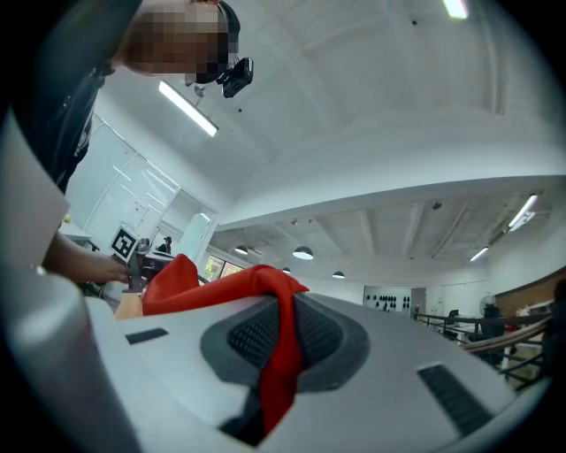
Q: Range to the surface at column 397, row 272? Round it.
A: 17 ft
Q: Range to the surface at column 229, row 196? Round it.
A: 11 ft
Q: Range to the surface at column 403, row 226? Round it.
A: 12 ft
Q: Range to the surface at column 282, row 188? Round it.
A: 7 ft
